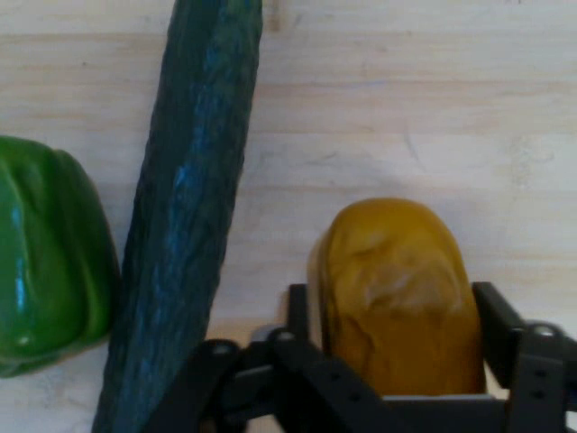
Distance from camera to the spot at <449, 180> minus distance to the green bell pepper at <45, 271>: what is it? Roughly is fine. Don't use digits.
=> fifty millimetres
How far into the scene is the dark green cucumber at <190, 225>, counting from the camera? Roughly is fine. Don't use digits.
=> two hundred three millimetres
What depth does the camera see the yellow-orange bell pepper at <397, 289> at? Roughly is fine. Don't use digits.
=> one hundred seventy-three millimetres
